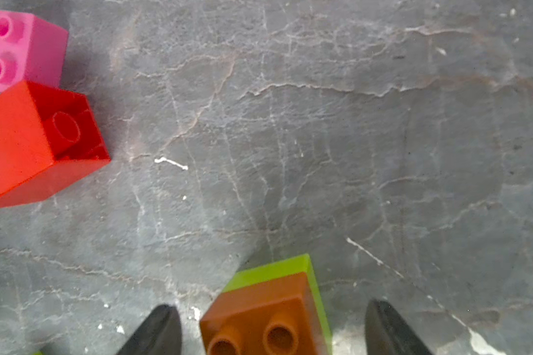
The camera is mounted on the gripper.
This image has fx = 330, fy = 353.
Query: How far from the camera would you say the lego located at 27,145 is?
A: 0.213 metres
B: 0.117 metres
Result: B
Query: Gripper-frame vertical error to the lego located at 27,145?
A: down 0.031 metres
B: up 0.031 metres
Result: B
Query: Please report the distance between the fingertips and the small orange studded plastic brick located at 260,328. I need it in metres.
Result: 0.006 metres
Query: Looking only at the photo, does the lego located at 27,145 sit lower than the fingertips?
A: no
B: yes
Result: A
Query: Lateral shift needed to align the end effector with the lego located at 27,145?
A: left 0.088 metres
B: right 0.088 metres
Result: A
